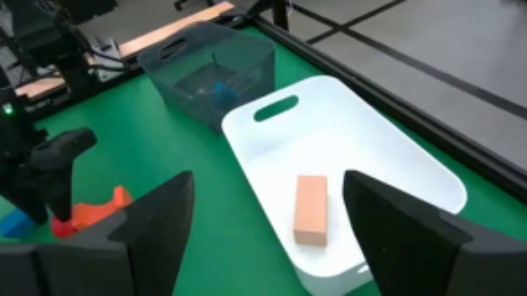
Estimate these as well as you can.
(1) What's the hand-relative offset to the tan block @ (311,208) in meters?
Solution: right: 0.058, down: 0.110, forward: 0.142
